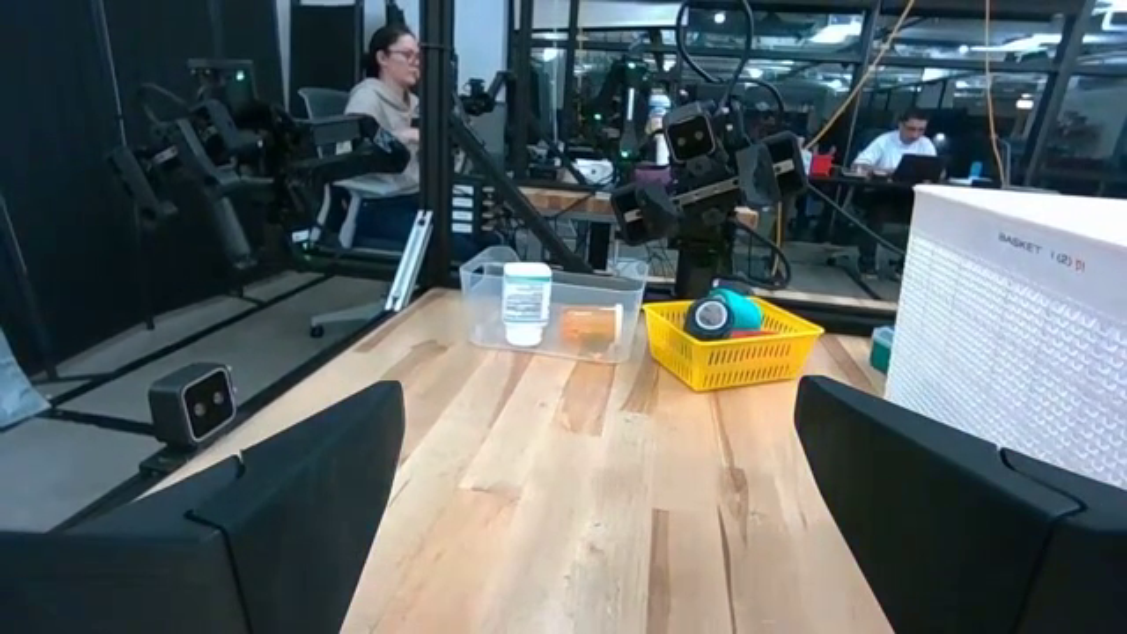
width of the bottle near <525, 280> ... 0.05 m.
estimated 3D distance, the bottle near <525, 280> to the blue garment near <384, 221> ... 2.04 m.
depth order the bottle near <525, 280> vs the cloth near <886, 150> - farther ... The cloth.
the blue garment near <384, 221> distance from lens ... 2.46 m.
